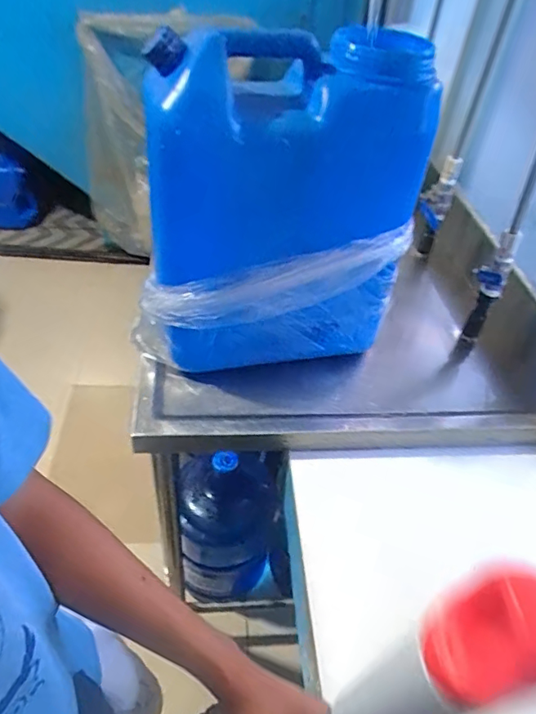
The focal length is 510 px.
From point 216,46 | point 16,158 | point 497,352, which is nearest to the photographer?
point 216,46

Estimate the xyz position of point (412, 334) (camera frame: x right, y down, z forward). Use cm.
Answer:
(24.4, -3.8, 86.4)

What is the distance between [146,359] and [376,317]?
336 millimetres

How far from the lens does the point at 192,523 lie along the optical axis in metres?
1.091

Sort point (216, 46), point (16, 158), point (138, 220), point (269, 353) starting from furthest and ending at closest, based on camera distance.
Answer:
point (16, 158) → point (138, 220) → point (269, 353) → point (216, 46)

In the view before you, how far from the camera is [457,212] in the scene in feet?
2.998

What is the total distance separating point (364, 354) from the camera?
78.4 centimetres

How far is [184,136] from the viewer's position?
1.766 feet

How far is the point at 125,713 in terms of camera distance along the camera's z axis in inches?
23.51

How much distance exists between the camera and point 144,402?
0.701 meters

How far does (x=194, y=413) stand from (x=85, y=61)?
5.036ft

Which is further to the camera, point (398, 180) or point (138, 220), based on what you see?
point (138, 220)

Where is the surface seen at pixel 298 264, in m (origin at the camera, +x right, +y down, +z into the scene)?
(0.037, -0.112, 0.615)

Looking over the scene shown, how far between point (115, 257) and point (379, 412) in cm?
171.9

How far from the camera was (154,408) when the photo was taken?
0.708 meters

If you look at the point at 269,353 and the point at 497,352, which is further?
the point at 497,352

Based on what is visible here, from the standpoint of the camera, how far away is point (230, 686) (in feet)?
1.354

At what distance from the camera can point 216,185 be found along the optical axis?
0.551m

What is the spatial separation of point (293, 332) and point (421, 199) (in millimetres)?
375

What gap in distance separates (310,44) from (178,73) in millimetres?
152

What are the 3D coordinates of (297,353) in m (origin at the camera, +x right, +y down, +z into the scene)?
(0.041, -0.005, 0.726)

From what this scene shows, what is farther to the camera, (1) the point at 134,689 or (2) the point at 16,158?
(2) the point at 16,158

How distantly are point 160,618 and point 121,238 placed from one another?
1.870 metres
